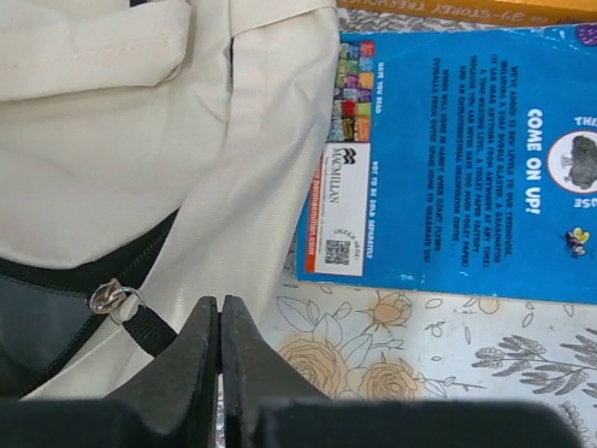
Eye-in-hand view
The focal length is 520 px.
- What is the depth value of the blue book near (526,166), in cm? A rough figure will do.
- 26 cm
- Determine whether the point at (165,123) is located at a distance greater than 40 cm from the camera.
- No
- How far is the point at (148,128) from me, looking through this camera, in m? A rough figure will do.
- 0.28 m
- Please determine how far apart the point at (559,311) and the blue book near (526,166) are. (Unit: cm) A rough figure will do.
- 7 cm
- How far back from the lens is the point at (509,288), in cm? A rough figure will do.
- 25 cm
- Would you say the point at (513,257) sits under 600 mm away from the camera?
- Yes
